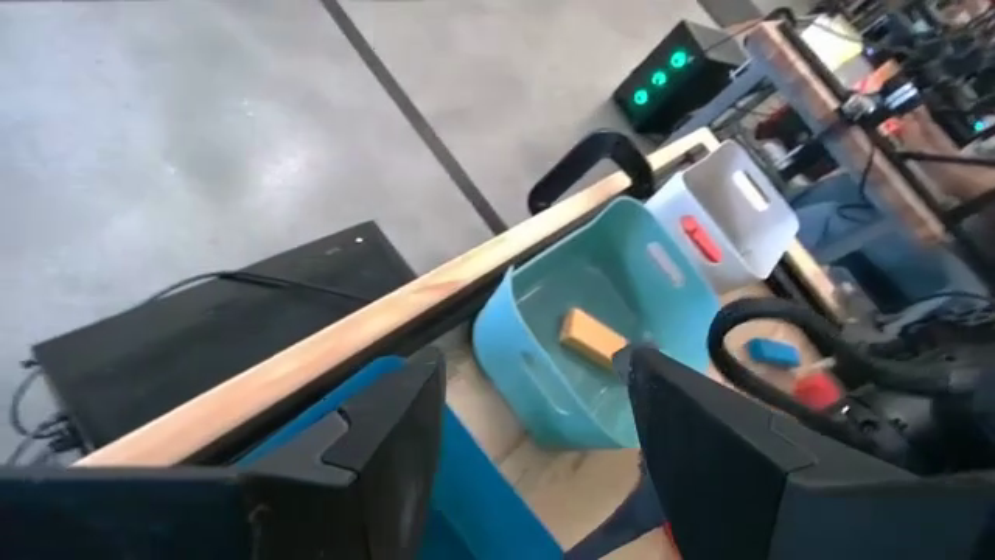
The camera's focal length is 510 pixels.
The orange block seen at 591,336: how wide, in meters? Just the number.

0.033

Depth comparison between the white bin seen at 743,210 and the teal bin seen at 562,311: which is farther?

white bin

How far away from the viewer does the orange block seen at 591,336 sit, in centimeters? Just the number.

41.9

